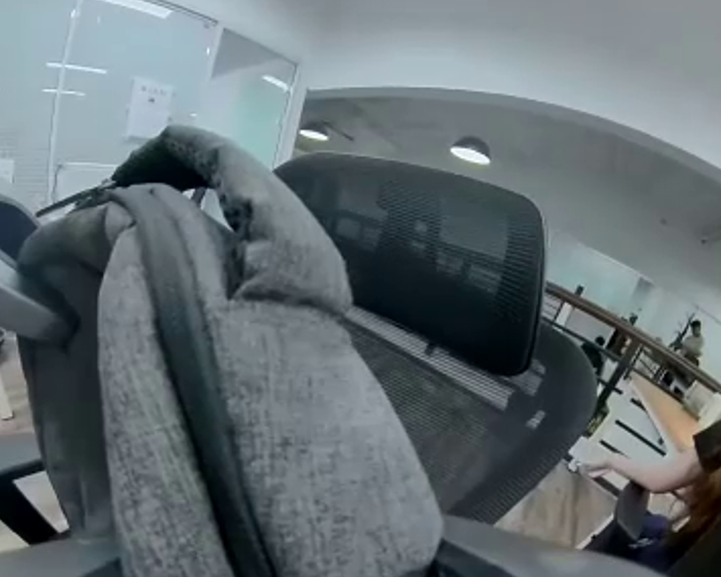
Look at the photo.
1. the bag located at (234, 419) further than 9 cm from cam
no
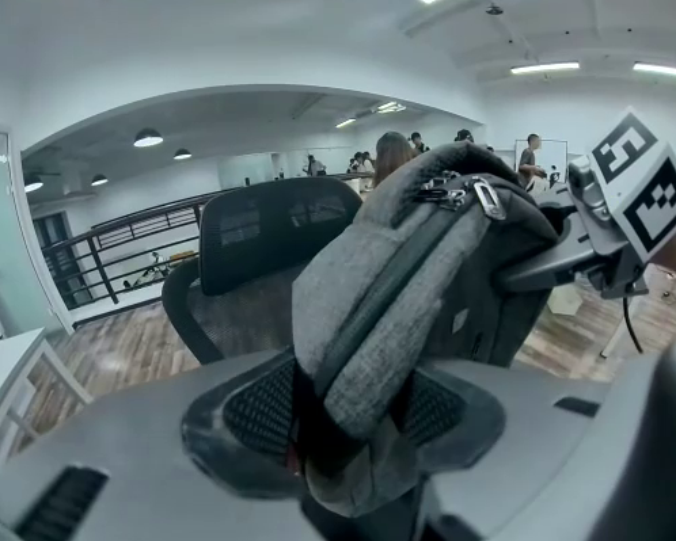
2. the surface at (376, 274) further than 7 cm from cam
yes
